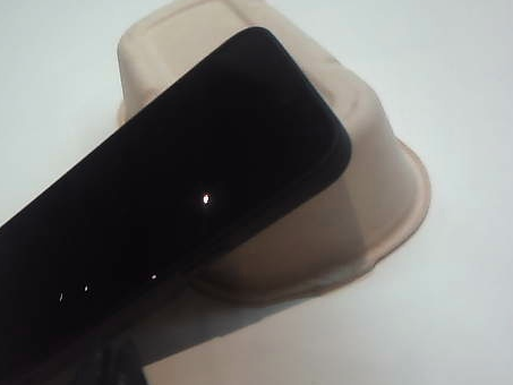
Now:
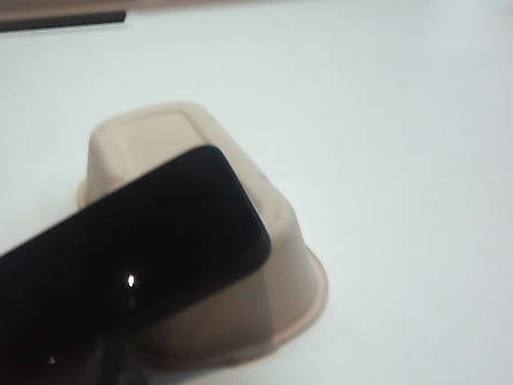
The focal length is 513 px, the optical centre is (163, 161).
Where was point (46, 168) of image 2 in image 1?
[82, 92]
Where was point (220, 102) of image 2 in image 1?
out of view
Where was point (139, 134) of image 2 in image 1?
[173, 34]
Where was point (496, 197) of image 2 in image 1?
out of view
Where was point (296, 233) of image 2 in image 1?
[382, 124]
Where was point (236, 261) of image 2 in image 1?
[306, 173]
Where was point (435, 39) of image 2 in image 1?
out of view
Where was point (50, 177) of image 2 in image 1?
[87, 102]
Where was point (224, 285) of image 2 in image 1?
[295, 206]
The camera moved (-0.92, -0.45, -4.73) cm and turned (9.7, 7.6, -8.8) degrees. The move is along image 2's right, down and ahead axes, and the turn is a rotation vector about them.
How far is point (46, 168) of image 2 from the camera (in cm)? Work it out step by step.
Same point in image 1: (82, 92)
Lens distortion: small
Without the rotation = (82, 92) rotated by (-9.7, -7.6, 8.8) degrees = (17, 161)
Shift in x = 17 - 46 = -29 px
Pixels from centre = 17 - 163 = -146 px
Depth = (focal length × move right - pixels from centre × move ahead) / shift = (513 × (-0.92) - (-146) × (-4.73)) / (-29) = (-471.96 - 690.58) / (-29) = -1162.54 / (-29) = 40.1 cm
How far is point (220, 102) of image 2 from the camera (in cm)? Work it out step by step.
Same point in image 1: out of view, so can't triangulate
Depth ≈ 45.3 cm
